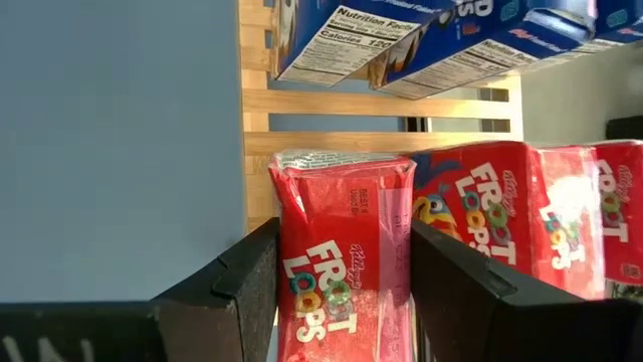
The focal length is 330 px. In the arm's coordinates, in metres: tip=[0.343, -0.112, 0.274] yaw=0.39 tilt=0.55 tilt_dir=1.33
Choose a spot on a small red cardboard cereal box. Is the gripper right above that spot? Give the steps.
Small red cardboard cereal box: at (342, 252)
Where the gripper would land: (351, 234)
Gap right in the image ≈ -0.012 m
Gap up in the image ≈ -0.004 m
Image right, in the arm's axes = (cos(yaw), sin(yaw)) = (cos(0.39), sin(0.39)) = (0.925, 0.380)
Image up, in the arm's axes = (-sin(yaw), cos(yaw)) = (-0.380, 0.925)
Move = gap right × image right + gap up × image up = -0.012 × (0.925, 0.380) + (-0.004) × (-0.380, 0.925) = (-0.010, -0.008) m
New position = tip + move = (0.343, -0.112) + (-0.010, -0.008) = (0.333, -0.120) m
Length of the move = √((-0.010)² + (-0.008)²) = 0.013 m
Lined up (within 0.02 m)? 0.013 < 0.02, so yes
